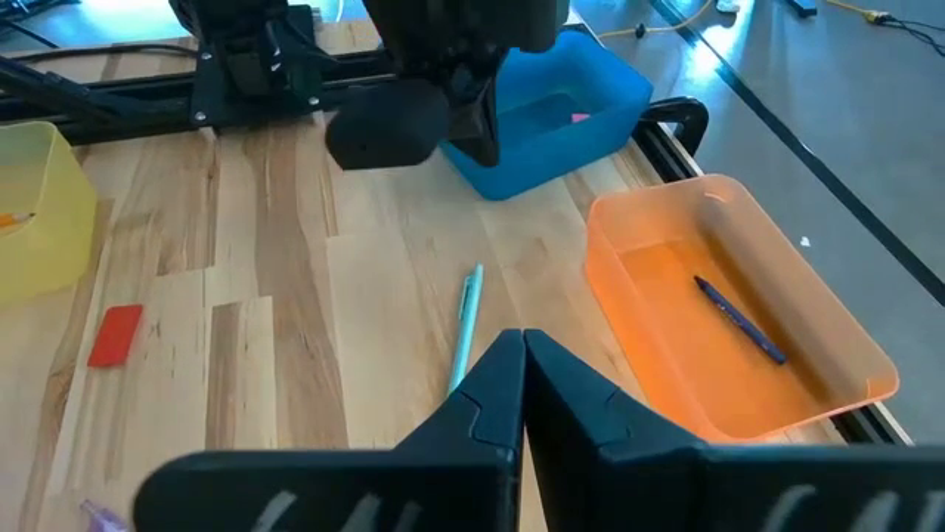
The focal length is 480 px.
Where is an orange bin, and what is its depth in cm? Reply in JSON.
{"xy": [674, 231], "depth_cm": 40.8}
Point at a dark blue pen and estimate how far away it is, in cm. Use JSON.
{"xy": [730, 311], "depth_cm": 37.1}
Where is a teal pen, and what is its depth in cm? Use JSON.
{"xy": [474, 280], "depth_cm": 38.2}
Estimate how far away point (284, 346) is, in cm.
34.6
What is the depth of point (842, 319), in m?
0.306
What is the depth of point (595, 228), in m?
0.347
